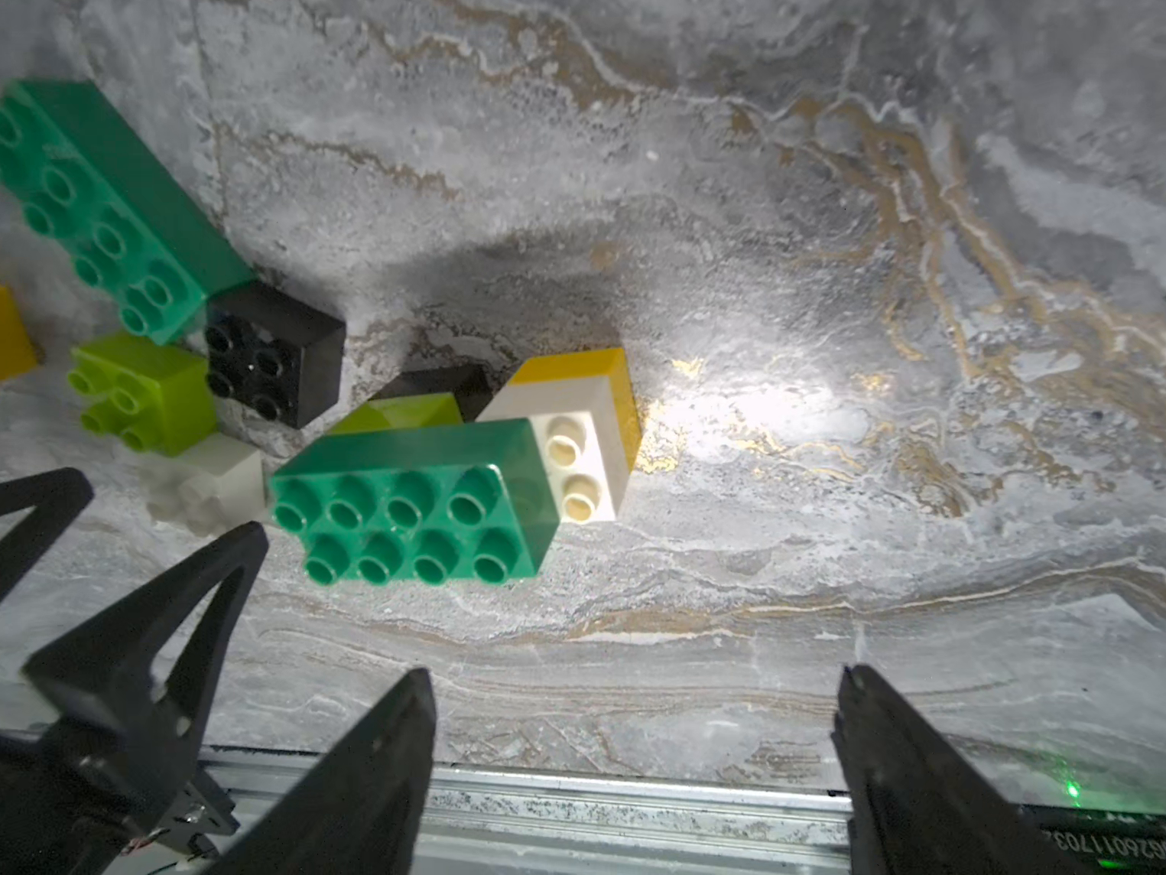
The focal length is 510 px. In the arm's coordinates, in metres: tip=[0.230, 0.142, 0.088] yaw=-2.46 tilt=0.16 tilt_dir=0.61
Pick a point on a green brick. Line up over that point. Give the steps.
Green brick: pixel (62, 150)
Going straight down, the gripper lands at: (689, 455)
Offset right in the image ~ -0.175 m
Offset up in the image ~ 0.083 m
Image right, in the arm's axes = (cos(yaw), sin(yaw)) = (cos(-2.46), sin(-2.46)) = (-0.777, -0.630)
Image up, in the arm's axes = (-sin(yaw), cos(yaw)) = (0.630, -0.777)
Move = offset right * image right + offset up * image up = -0.175 * (-0.777, -0.630) + 0.083 * (0.630, -0.777) = (0.188, 0.046) m
Target = tip + move = (0.230, 0.142) + (0.188, 0.046) = (0.418, 0.188) m
Length of the move = sqrt(0.188**2 + 0.046**2) = 0.194 m
Lined up before moving (within 0.02 m)? 0.194 >= 0.02, so no
